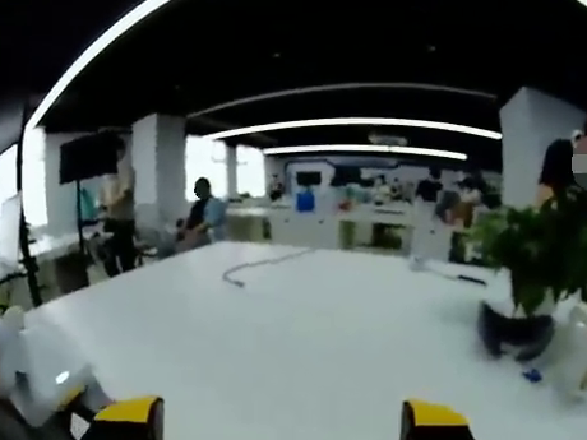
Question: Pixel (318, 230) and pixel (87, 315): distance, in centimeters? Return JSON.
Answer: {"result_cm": 248.1}

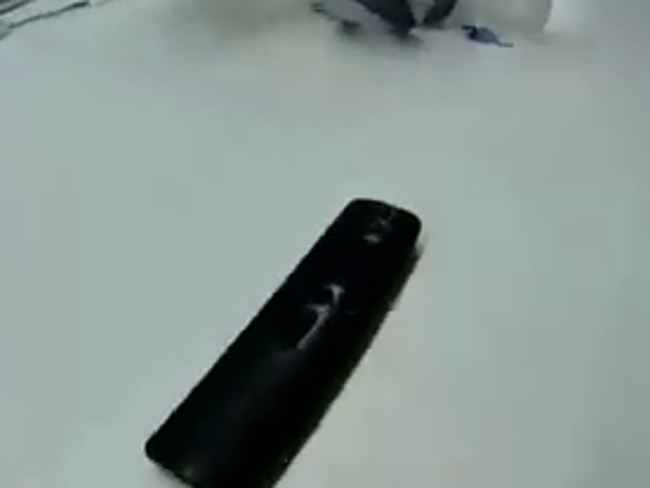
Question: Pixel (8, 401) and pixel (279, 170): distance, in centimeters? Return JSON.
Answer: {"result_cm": 18.3}

